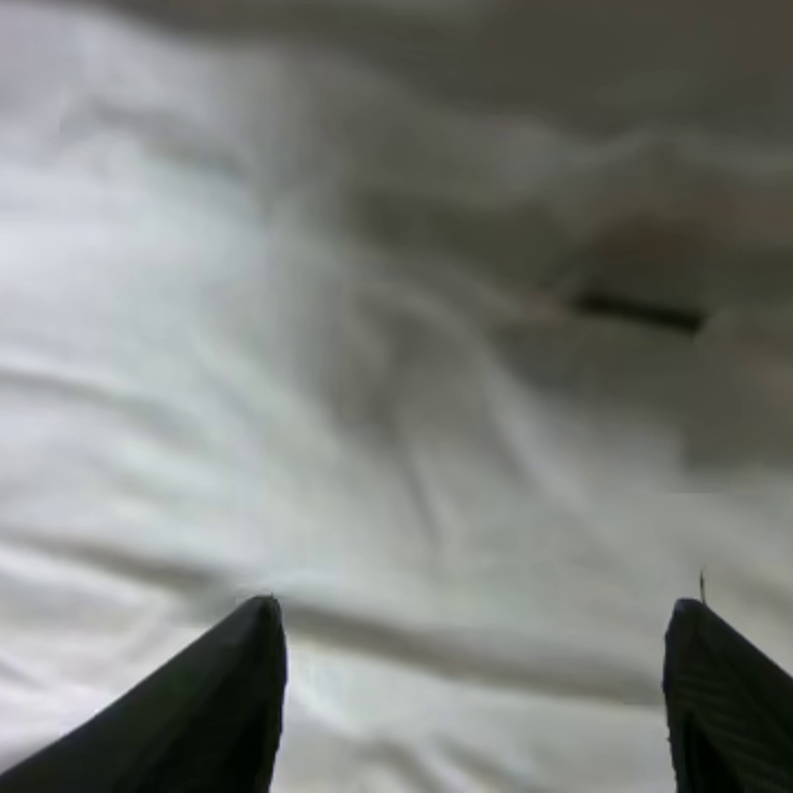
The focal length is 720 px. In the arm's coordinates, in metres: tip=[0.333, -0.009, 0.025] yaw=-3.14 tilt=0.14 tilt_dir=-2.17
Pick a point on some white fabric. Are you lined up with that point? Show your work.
White fabric: at (190, 373)
Going straight down, the gripper lands at: (460, 519)
Offset right in the picture ~ -0.045 m
Offset up in the picture ~ 0.028 m
Picture right, in the arm's axes = (cos(yaw), sin(yaw)) = (cos(-3.14), sin(-3.14)) = (-1.000, -0.002)
Picture up, in the arm's axes = (-sin(yaw), cos(yaw)) = (0.002, -1.000)
Move = offset right * picture right + offset up * picture up = -0.045 * (-1.000, -0.002) + 0.028 * (0.002, -1.000) = (0.045, -0.028) m
Goal = tip + move = (0.333, -0.009) + (0.045, -0.028) = (0.378, -0.037) m
Distance to move = sqrt(0.045**2 + (-0.028)**2) = 0.053 m
Lined up (within 0.02 m)? 0.053 >= 0.02, so no
